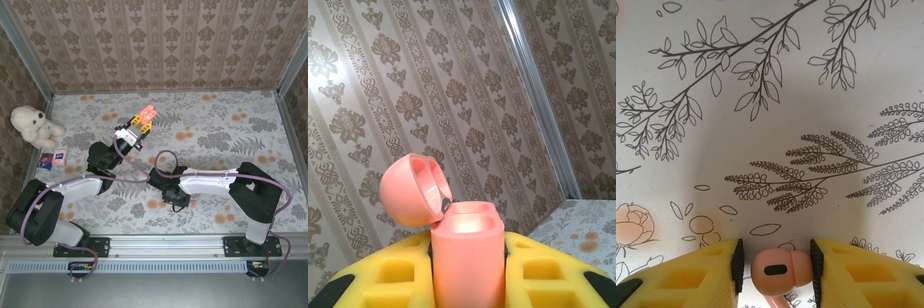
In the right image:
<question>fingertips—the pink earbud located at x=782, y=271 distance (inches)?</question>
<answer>approx. 0.4 inches</answer>
